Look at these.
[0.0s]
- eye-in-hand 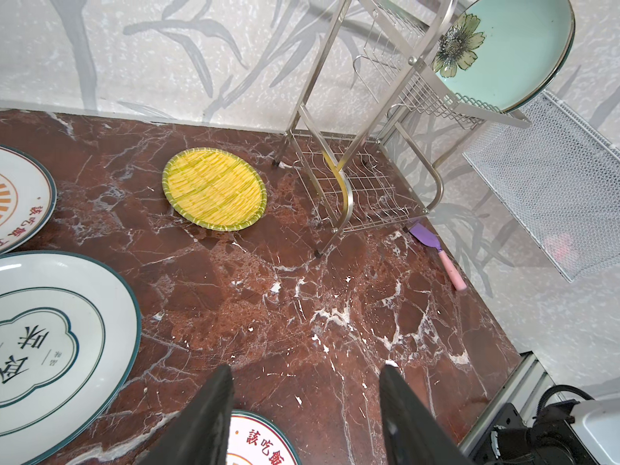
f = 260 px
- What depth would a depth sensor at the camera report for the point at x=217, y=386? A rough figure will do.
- approximately 82 mm
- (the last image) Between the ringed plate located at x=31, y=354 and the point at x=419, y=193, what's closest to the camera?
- the ringed plate located at x=31, y=354
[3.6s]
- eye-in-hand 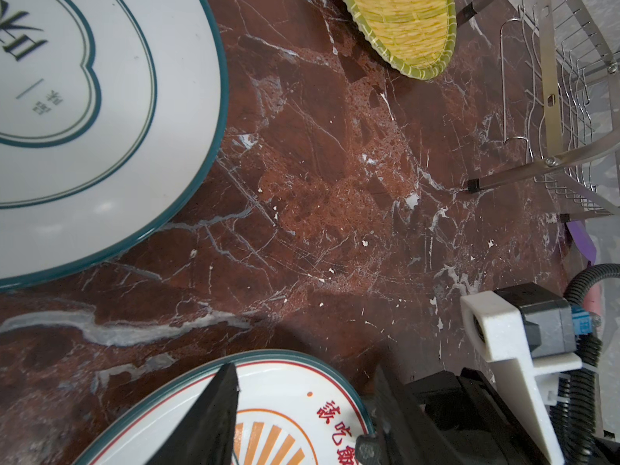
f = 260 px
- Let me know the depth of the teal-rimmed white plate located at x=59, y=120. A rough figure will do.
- approximately 126 mm
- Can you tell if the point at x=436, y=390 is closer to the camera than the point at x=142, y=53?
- no
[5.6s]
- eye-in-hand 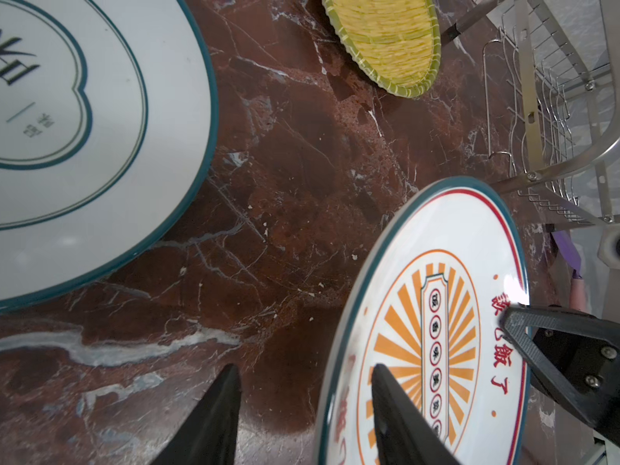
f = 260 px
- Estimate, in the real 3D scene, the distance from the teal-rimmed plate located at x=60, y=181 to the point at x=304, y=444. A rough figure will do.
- approximately 212 mm
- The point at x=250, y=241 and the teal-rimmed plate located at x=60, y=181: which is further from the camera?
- the point at x=250, y=241
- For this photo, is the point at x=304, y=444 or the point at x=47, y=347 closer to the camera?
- the point at x=47, y=347
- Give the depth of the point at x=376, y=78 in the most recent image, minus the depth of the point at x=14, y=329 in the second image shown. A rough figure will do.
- 122 mm
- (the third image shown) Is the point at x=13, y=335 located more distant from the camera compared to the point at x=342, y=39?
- no
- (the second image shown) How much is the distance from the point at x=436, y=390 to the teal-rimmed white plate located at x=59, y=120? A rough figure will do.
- approximately 275 mm
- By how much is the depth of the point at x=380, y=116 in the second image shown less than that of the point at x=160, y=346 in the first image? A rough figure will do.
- 76 mm
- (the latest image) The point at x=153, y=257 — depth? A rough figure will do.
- approximately 151 mm
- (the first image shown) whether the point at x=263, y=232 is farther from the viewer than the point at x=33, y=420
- yes
